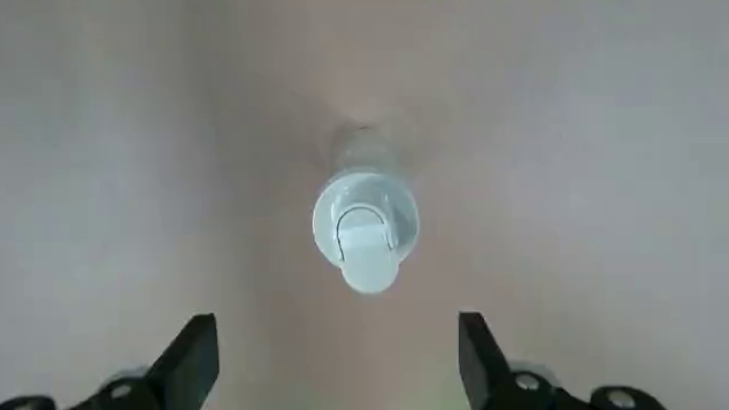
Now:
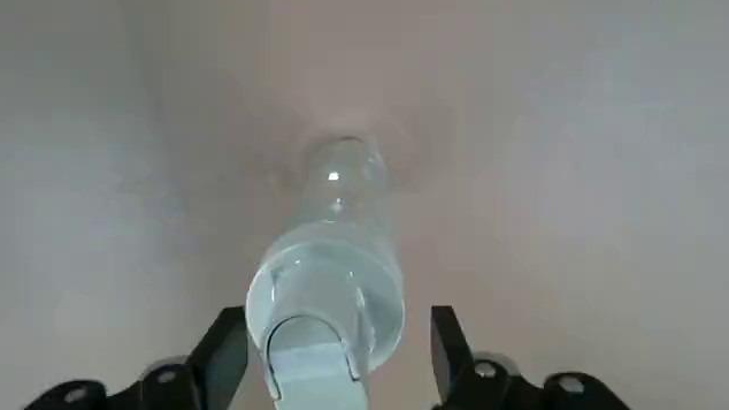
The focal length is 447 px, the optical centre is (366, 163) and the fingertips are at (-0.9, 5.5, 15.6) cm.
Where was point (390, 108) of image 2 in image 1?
[398, 103]
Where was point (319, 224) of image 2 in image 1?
[360, 166]
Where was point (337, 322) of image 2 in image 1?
[380, 211]
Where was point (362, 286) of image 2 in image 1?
[391, 202]
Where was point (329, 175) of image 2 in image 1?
[351, 152]
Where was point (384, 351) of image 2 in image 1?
[404, 249]
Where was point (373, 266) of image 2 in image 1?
[398, 190]
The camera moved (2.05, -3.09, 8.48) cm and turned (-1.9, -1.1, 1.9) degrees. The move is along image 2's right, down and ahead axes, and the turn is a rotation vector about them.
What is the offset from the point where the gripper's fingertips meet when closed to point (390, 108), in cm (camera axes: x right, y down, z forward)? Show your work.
Match in image 1: (398, 103)
Lens distortion: small, but the parallax is too slight for a reliable depth
Estimated depth ≈ 36.5 cm
Right of the camera = (x - centre x) · depth / focal length = (390 - 366) · 36.5 / 447 = 2.0 cm
Down from the camera = (y - centre y) · depth / focal length = (108 - 163) · 36.5 / 447 = -4.5 cm
From the fingertips = (right, down, depth) - fingertips = (2.0, -4.5, 36.5) - (-0.9, 5.5, 15.6) = (2.9, -10.0, 20.9) cm
Between the fingers? no
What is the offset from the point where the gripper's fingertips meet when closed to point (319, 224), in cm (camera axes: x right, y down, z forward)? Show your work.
Match in image 1: (360, 166)
Lens distortion: small
Corrected for the turn = (360, 166) rotated by (1.9, 1.1, -1.9) degrees = (368, 151)
Parallax in y = 151 - 224 = -73 px
Pixels from centre = 151 - 163 = -12 px
Depth = (focal length · move down - pixels from centre · move ahead) / parallax = (447 · (-3.09) - (-12) · 8.48) / (-73) = (-1381.23 - (-101.76)) / (-73) = -1279.47 / (-73) = 17.5 cm
Right of the camera = (x - centre x) · depth / focal length = (319 - 366) · 17.5 / 447 = -1.8 cm
Down from the camera = (y - centre y) · depth / focal length = (224 - 163) · 17.5 / 447 = 2.4 cm
From the fingertips = (right, down, depth) - fingertips = (-1.8, 2.4, 17.5) - (-0.9, 5.5, 15.6) = (-0.9, -3.1, 1.9) cm
Between the fingers? no
